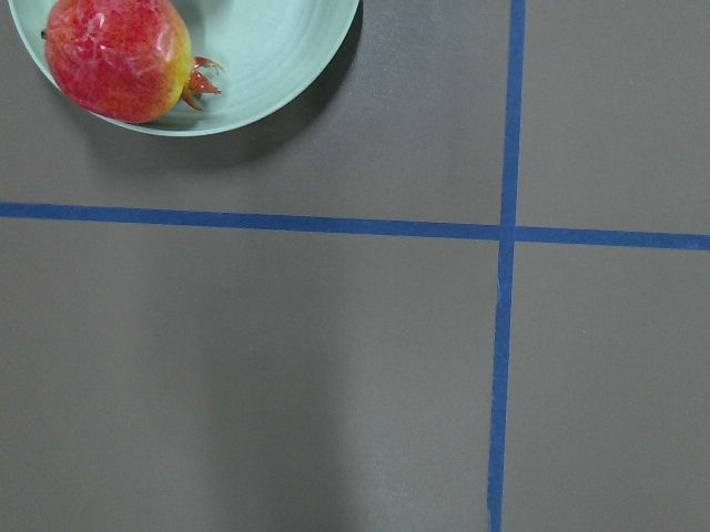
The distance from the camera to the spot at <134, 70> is 27.9cm.
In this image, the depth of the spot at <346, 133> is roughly 34.9cm.
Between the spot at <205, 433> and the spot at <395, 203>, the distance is 20.4cm.
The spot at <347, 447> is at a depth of 34.8cm.
